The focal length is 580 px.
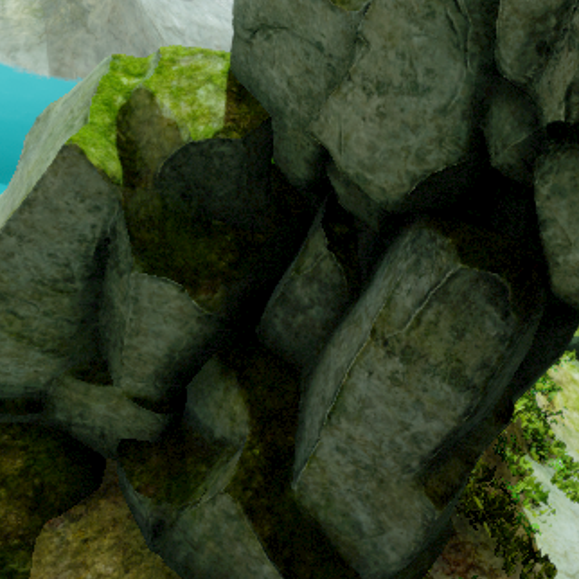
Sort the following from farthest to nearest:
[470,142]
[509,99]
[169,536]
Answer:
[169,536]
[470,142]
[509,99]

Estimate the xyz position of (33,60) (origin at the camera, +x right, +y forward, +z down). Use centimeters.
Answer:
(-1569, 3740, -1461)

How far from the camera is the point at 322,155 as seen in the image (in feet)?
29.0

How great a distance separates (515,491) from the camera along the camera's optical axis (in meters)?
13.3

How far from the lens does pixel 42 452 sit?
1097 centimetres

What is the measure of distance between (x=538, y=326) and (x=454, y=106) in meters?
3.74

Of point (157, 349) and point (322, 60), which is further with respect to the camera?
point (157, 349)

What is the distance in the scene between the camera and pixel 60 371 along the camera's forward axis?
10.9 m

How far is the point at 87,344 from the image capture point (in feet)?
35.3

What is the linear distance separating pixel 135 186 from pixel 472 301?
5.19 meters

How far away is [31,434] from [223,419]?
3.24 meters

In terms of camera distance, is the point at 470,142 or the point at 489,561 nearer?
the point at 470,142

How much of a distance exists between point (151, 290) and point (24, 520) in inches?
161

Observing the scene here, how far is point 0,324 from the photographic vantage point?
10.1 metres

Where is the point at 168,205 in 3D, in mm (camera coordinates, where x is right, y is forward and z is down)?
(-1817, 9360, -1381)

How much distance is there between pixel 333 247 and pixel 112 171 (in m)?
3.45

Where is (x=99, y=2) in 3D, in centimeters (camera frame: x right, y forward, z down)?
(-1240, 3833, -1923)

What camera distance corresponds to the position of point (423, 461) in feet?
28.1

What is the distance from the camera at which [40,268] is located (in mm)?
9680

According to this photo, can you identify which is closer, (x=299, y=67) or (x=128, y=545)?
(x=299, y=67)

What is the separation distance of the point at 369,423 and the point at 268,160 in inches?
176

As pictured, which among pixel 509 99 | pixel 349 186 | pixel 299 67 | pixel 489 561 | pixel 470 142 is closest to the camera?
pixel 509 99

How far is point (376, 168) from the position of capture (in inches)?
282
